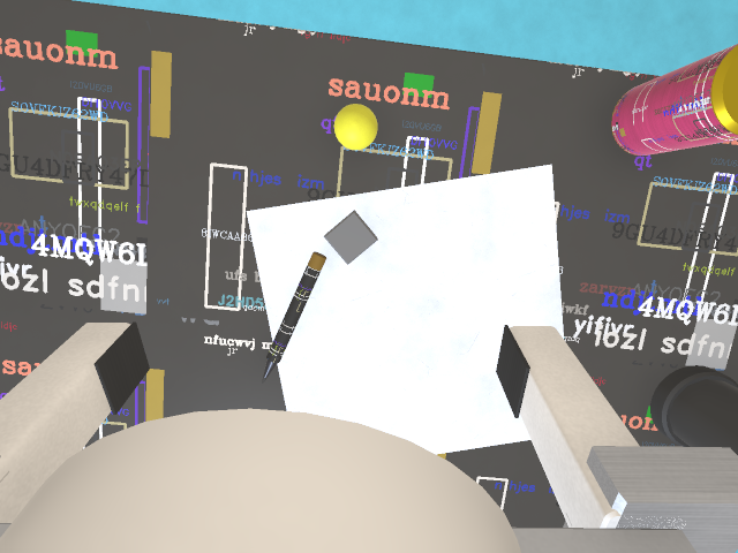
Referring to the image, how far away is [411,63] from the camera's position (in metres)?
0.385

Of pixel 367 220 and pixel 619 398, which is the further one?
pixel 619 398

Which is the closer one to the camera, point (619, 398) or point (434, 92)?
point (434, 92)

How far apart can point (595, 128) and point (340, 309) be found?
30.8 cm

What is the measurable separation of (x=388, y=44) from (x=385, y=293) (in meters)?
0.237

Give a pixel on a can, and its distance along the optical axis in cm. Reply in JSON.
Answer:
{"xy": [682, 107], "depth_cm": 31.0}

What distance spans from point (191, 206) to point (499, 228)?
1.006ft

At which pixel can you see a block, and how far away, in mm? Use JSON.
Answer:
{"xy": [351, 237], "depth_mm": 369}

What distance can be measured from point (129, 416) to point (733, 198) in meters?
0.667

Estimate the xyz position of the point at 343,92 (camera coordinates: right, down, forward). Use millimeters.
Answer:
(-25, -174, 387)

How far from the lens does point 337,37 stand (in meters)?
0.379

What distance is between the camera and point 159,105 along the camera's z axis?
38.5cm

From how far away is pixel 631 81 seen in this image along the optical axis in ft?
1.289

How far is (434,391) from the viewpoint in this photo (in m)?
0.443

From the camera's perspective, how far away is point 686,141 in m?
0.328

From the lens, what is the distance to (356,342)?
1.413 feet

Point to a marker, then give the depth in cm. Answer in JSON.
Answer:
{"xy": [294, 312], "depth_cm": 40.8}

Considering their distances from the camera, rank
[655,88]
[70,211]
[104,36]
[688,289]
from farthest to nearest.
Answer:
1. [688,289]
2. [70,211]
3. [104,36]
4. [655,88]

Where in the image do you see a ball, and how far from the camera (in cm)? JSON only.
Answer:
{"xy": [355, 127], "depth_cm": 35.5}

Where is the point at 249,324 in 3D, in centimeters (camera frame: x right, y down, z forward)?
(-12.4, 5.0, 42.4)

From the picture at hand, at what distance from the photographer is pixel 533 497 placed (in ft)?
1.539
